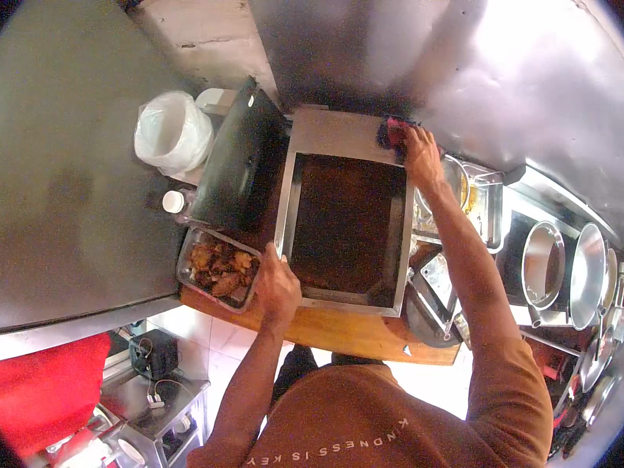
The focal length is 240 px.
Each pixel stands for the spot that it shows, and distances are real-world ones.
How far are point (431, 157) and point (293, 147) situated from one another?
0.961 feet

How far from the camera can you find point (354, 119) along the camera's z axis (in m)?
0.51

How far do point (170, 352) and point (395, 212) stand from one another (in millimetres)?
1543

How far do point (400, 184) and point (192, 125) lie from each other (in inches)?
21.07

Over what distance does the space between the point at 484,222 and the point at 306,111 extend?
605mm

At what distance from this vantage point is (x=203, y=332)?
4.496 ft

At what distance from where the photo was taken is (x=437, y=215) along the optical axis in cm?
39.0

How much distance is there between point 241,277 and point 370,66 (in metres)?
0.67

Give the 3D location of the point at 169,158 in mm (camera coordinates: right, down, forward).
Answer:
(-250, -132, 353)

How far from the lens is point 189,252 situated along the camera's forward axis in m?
0.65

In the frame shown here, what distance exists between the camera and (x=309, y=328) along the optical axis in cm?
65.1

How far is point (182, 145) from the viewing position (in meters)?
0.35

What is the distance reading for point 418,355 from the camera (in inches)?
23.86

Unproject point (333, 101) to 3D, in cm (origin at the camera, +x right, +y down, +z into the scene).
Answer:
(5.1, -31.1, 49.9)

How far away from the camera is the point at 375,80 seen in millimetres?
501

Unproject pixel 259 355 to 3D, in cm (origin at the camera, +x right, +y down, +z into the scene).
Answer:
(-9.4, 21.9, 38.7)

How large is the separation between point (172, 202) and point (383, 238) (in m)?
0.52

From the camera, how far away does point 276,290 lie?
43.6 centimetres
